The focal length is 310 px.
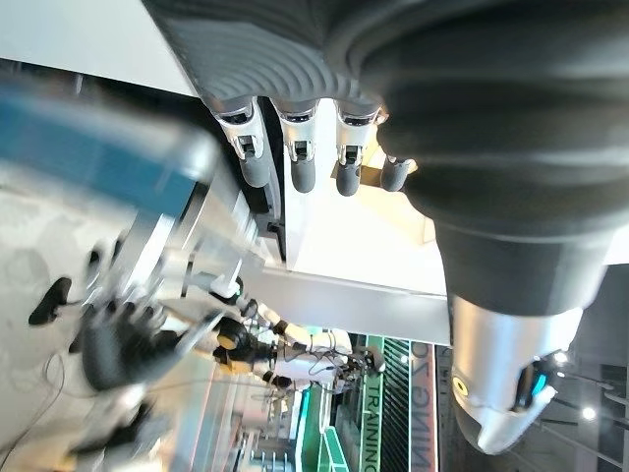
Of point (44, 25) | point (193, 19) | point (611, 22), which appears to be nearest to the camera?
point (611, 22)

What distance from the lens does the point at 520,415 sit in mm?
87

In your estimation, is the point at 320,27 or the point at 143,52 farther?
the point at 143,52

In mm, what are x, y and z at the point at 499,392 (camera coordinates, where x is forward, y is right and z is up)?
(83, 49, -38)

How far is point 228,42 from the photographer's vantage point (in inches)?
2.57

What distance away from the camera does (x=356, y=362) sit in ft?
3.396

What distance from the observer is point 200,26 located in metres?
0.063

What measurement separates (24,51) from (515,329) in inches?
9.20

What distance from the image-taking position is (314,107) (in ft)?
0.413

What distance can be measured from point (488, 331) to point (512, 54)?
0.057 metres

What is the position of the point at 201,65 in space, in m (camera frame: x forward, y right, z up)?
(0.075, -0.028, 0.046)

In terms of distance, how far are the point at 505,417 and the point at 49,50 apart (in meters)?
0.239

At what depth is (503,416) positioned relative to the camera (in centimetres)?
8.8

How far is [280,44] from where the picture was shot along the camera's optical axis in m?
0.063

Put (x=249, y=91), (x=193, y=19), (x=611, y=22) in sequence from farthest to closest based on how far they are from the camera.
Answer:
(x=249, y=91), (x=193, y=19), (x=611, y=22)

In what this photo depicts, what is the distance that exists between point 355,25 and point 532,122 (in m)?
0.031

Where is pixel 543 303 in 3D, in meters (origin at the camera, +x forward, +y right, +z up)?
(0.062, 0.045, -0.010)

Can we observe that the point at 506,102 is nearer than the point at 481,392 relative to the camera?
Yes

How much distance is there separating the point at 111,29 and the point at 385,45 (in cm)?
14.5

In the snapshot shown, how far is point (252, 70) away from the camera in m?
0.074

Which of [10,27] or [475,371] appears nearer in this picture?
[475,371]

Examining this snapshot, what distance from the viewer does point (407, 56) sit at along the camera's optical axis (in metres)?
0.049

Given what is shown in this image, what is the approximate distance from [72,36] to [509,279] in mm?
198
